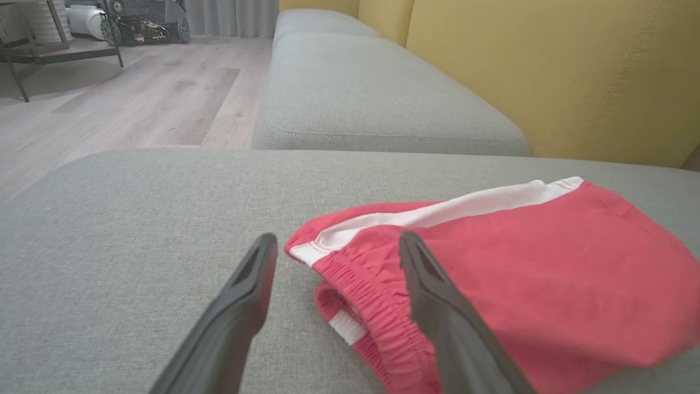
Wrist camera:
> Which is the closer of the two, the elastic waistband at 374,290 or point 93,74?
the elastic waistband at 374,290
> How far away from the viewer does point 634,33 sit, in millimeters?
around 506 millimeters
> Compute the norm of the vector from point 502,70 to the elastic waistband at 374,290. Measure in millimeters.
around 830 millimeters
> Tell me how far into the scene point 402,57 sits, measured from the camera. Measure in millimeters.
around 1041 millimeters
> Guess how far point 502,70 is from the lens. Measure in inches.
around 31.3 inches
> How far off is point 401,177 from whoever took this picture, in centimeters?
around 35.4 centimeters
